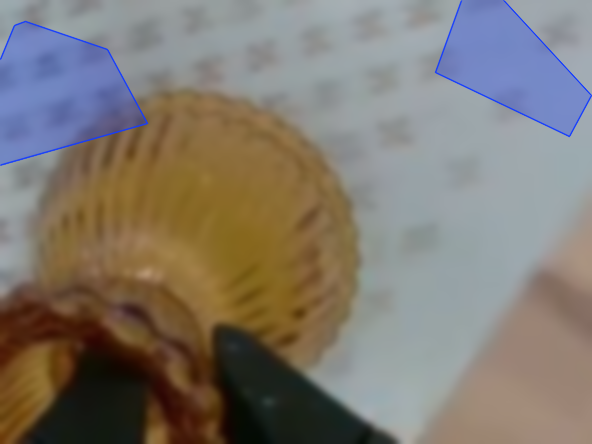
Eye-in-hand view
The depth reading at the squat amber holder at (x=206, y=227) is 127 mm.
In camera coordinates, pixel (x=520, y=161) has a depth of 180 mm.
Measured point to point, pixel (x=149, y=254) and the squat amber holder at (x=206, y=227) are 11 mm apart.
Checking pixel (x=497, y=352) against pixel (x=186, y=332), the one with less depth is pixel (x=186, y=332).
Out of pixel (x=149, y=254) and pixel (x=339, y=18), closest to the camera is pixel (x=149, y=254).
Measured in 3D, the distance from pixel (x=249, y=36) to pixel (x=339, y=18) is 19 mm.
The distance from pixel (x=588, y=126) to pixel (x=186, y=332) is 113 mm.
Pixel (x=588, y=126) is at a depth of 179 mm.
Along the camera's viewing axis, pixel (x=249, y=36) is 176 mm out.
